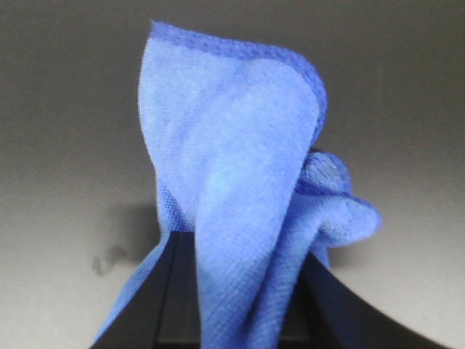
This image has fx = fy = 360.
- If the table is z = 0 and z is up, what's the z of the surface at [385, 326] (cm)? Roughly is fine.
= 9
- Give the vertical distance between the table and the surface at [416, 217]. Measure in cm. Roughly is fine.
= 0
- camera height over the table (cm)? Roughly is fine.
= 16
